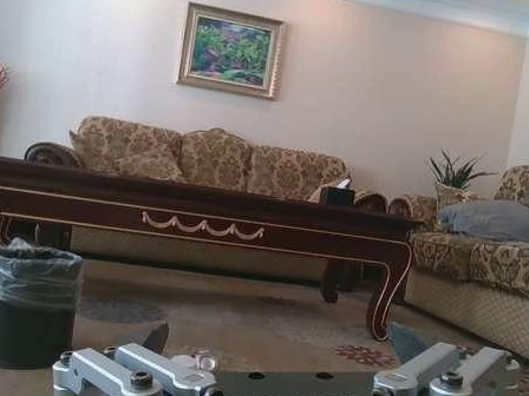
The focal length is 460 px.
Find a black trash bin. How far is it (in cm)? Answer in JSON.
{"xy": [32, 282], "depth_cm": 108.2}
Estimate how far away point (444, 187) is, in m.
2.710
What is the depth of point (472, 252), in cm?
205.2
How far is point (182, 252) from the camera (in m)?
2.867
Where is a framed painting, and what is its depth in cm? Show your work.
Pixel: (232, 52)
Edges: (184, 43), (280, 59)
Span in the image = √((280 - 184)² + (59 - 43)²) = 97 px
Actual span ≈ 78.6 cm
Distance = focal length × actual span / span in the image = 460 × 78.6 / 97 = 372.7 cm
